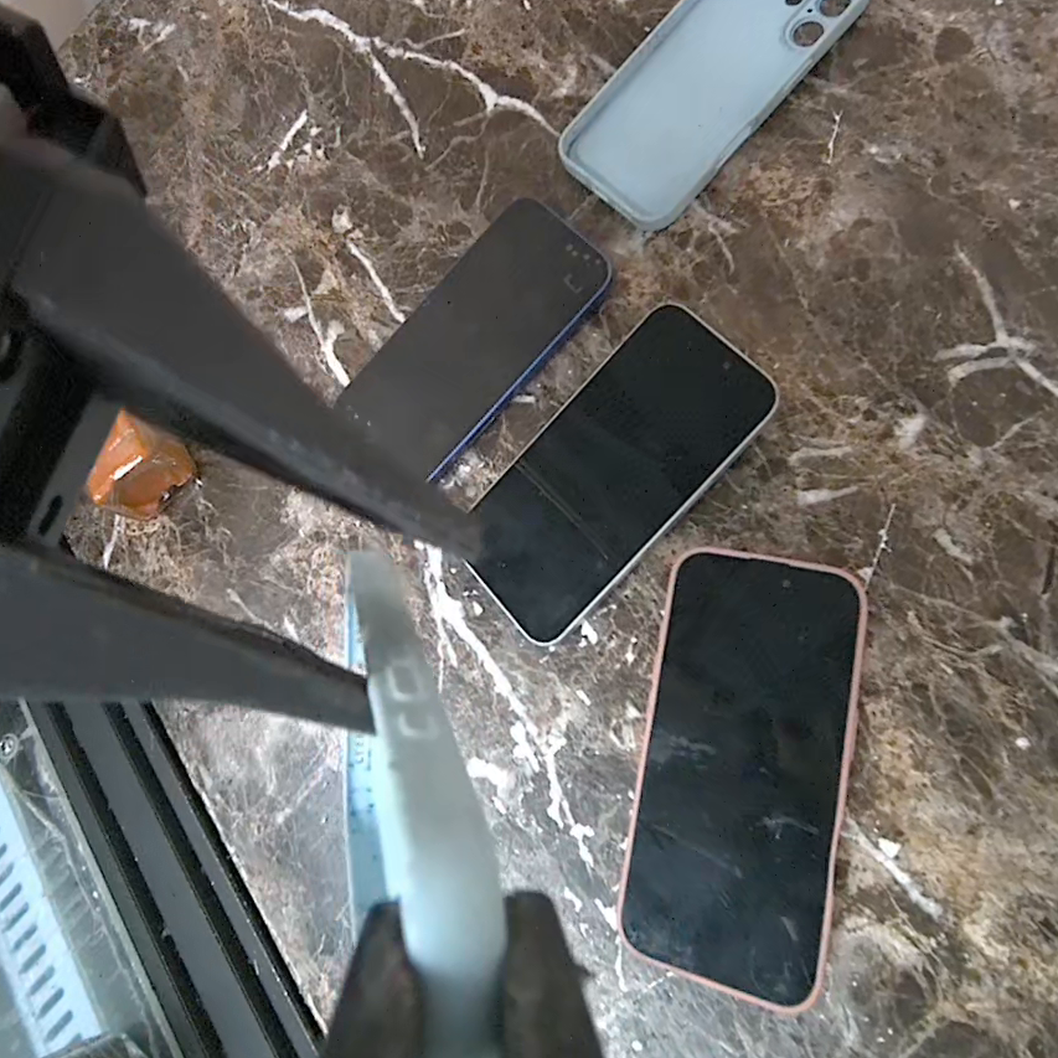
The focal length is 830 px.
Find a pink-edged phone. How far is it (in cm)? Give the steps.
Location: (748, 774)
Edges: (639, 766), (844, 793)
Span in pixels = sqrt((844 - 639)^2 + (793 - 766)^2) = 207 px
True span: about 7.4 cm
Distance = focal length * true span / span in pixels = 830 * 7.4 / 207 = 29.7 cm
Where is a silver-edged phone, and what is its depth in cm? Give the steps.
Location: (626, 464)
Edges: (496, 597), (730, 345)
Span in pixels = sqrt((730 - 496)^2 + (597 - 345)^2) = 344 px
True span: about 14.6 cm
Distance = focal length * true span / span in pixels = 830 * 14.6 / 344 = 35.2 cm
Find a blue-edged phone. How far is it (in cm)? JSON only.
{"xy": [483, 335], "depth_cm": 40.9}
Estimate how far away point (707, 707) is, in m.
0.328
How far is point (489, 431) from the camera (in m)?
0.404
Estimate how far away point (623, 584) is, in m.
0.362
